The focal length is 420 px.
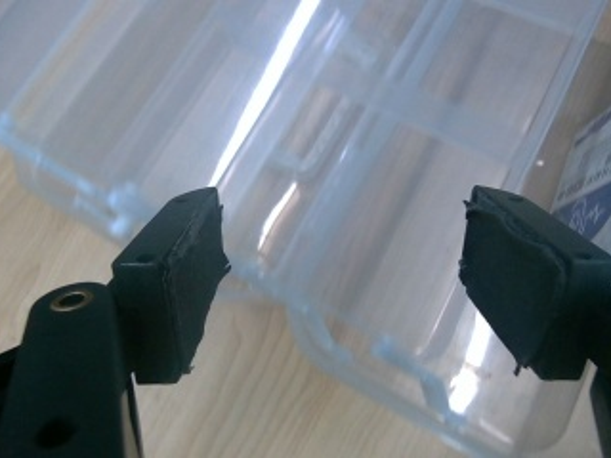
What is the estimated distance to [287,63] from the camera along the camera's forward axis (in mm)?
334

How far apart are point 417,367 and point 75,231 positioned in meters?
0.266

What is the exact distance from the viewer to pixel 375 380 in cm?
27.2

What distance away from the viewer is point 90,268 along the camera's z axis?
1.008 feet

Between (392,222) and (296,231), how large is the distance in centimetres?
6.9

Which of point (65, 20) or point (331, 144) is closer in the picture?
point (331, 144)

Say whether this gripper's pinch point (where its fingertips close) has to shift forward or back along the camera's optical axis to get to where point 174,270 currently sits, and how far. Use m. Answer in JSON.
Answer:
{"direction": "back", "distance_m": 0.035}

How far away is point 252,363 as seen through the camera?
0.281 meters

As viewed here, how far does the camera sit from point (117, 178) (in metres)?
0.323

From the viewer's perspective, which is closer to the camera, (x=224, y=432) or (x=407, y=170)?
(x=224, y=432)

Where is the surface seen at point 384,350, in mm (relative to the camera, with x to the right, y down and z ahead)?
(53, 81, 276)

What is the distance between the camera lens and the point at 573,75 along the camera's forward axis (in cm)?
31.1

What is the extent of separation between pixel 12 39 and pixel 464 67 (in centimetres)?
38.2

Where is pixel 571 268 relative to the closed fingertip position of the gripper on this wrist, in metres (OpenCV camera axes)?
(0.033, 0.005, -0.041)

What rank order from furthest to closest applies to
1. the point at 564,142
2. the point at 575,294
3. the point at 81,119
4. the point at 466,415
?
the point at 81,119
the point at 564,142
the point at 466,415
the point at 575,294

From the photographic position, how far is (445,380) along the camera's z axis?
26.8cm

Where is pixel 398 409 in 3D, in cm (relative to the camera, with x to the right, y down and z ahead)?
(6.0, 11.8, 26.7)

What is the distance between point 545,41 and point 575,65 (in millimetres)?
31

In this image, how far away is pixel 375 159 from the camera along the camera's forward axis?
1.013 feet

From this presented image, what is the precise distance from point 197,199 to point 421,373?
223mm

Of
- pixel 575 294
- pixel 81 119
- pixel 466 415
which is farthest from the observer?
pixel 81 119

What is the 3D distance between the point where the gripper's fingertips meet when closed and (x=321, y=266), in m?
0.184

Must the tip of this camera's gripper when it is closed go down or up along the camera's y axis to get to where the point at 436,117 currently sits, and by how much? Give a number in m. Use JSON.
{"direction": "up", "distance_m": 0.087}

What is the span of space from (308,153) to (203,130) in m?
0.085

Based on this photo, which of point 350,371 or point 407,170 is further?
point 407,170

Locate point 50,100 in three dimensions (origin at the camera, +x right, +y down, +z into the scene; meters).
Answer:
(-0.209, -0.106, 0.344)

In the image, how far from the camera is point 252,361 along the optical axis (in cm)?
28.2
